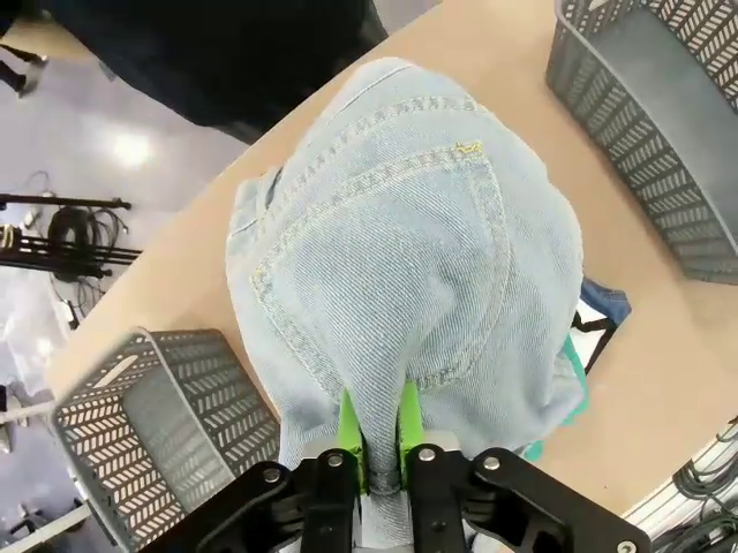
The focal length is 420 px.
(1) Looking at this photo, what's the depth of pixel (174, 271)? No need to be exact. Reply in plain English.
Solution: Approximately 18 inches.
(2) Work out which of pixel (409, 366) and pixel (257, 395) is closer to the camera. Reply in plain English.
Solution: That would be pixel (409, 366).
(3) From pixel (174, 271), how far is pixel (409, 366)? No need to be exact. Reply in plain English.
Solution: That's roughly 16 inches.
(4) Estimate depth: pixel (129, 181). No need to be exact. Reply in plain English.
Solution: Its depth is about 59 inches.
